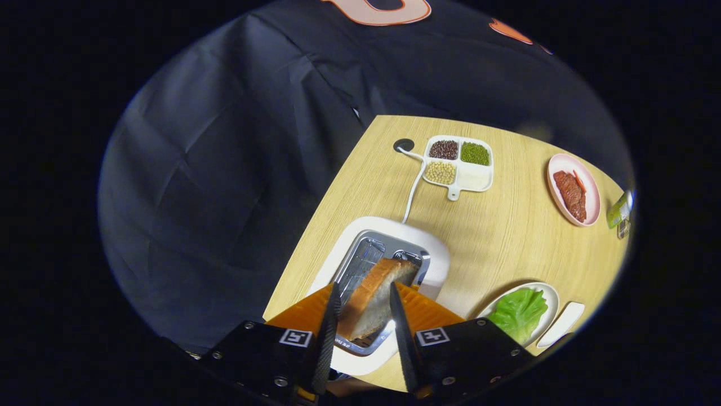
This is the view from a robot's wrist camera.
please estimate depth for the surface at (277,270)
33.0 inches
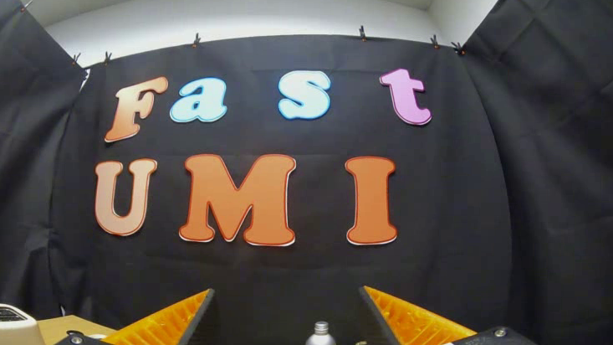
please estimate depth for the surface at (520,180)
34.7 inches
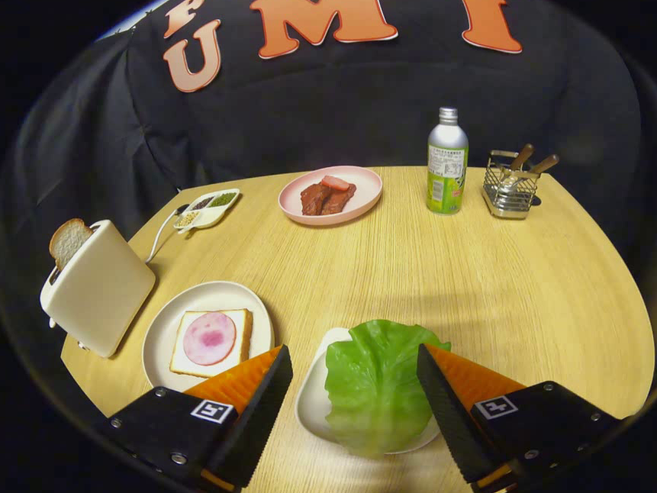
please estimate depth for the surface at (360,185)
19.5 inches
